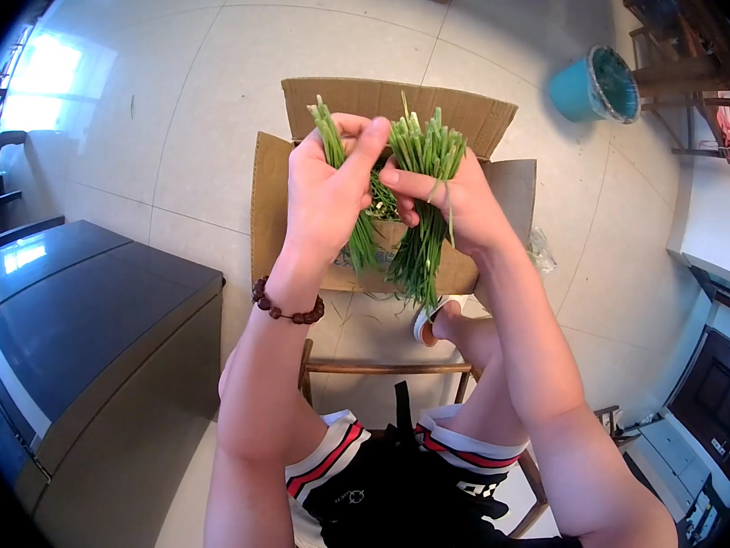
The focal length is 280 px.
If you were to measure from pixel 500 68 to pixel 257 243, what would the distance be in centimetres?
91.4

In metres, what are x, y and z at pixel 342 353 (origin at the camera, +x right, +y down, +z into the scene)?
(-0.078, 0.271, 0.932)

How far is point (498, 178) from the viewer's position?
0.44 m

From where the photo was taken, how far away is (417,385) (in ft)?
3.56

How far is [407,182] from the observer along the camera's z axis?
0.21 metres

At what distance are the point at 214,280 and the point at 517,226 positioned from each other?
31.49 inches

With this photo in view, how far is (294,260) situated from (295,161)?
79 millimetres

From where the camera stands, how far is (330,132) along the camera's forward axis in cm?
19.2

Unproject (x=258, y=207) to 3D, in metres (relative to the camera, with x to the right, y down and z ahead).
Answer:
(-0.148, -0.091, 0.361)

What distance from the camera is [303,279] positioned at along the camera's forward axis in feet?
0.73

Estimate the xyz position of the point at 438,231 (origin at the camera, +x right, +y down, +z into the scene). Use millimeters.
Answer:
(71, -40, 262)

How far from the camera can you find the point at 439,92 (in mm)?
336

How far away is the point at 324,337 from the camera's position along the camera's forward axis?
2.994 ft

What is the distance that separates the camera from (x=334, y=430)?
15.97 inches

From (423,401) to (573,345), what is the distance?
70.2 centimetres

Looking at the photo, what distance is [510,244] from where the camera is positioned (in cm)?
22.6
